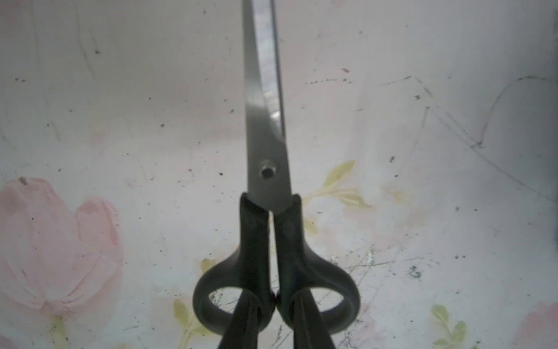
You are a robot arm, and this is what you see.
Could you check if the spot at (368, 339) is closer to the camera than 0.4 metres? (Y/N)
Y
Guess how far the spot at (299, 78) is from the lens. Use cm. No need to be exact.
Around 17 centimetres
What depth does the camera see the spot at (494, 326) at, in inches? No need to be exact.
Around 9 inches
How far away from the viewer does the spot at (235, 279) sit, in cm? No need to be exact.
Around 8 centimetres
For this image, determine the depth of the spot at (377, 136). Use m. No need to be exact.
Around 0.18 metres
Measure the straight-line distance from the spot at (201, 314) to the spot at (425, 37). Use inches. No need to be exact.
Around 8 inches
